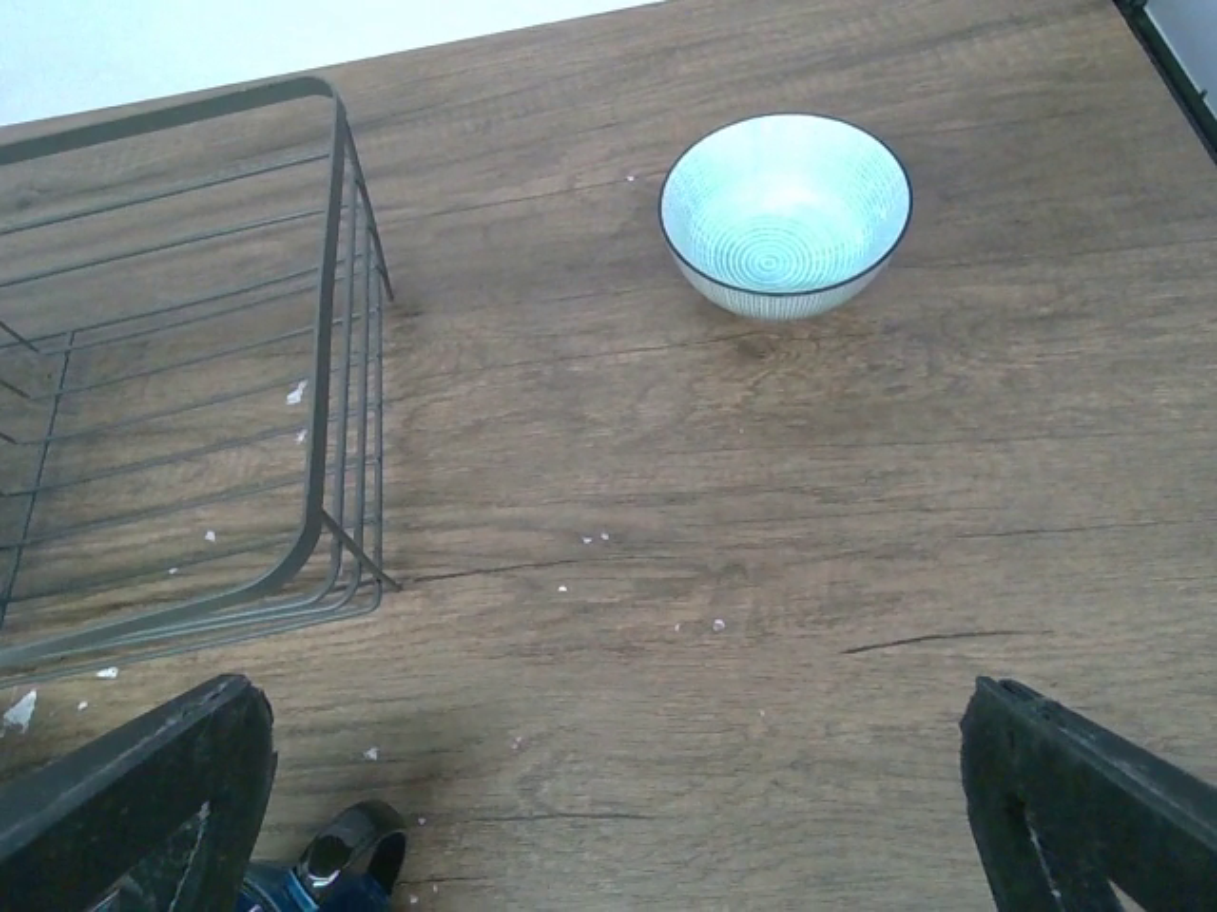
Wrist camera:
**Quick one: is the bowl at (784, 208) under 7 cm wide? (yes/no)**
No

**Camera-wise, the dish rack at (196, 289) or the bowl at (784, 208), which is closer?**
bowl

